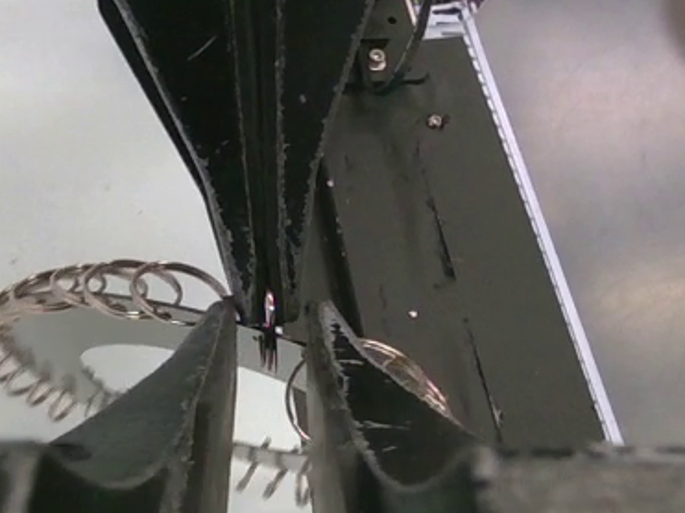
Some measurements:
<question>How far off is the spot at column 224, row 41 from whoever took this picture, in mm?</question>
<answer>That's 106 millimetres.</answer>
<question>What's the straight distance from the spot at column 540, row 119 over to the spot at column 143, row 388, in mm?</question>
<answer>Roughly 429 millimetres.</answer>
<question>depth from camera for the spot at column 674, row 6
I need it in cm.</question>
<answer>Roughly 56.5 centimetres from the viewpoint.</answer>
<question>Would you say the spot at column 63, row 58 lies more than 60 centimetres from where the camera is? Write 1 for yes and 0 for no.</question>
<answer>0</answer>
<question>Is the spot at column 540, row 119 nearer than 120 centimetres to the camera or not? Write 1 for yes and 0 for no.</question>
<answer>1</answer>
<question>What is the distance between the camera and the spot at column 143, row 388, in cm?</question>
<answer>Close to 10.1 centimetres.</answer>
